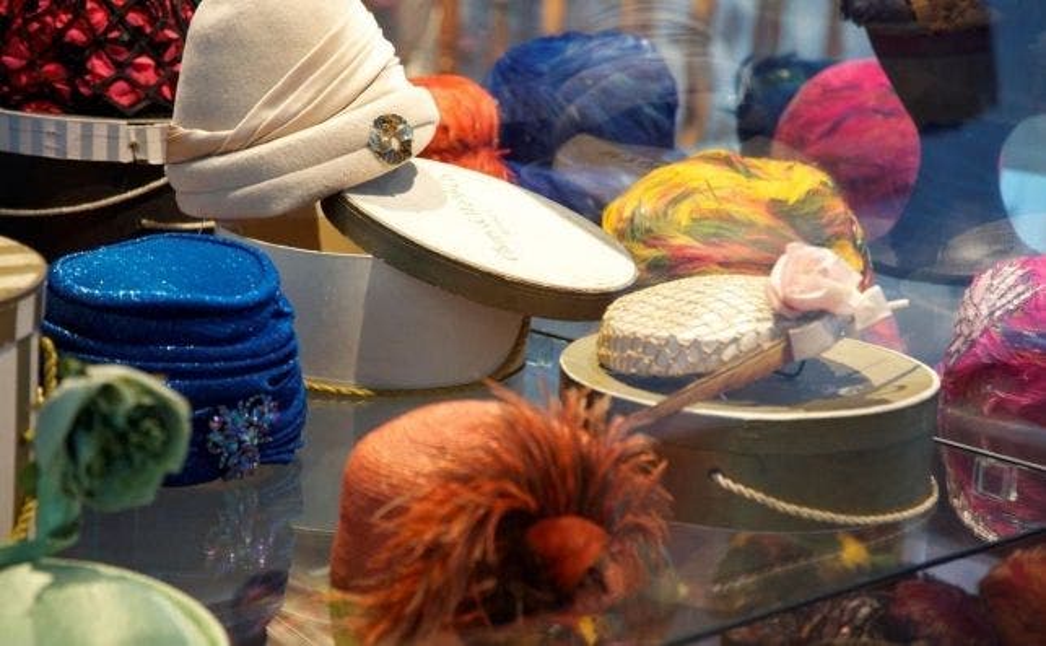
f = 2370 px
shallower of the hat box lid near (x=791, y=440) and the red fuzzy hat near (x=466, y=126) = The hat box lid
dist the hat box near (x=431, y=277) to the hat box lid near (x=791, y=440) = 0.40 meters
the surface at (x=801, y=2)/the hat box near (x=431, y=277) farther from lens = The surface at (x=801, y=2)
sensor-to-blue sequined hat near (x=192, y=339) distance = 1.84 meters
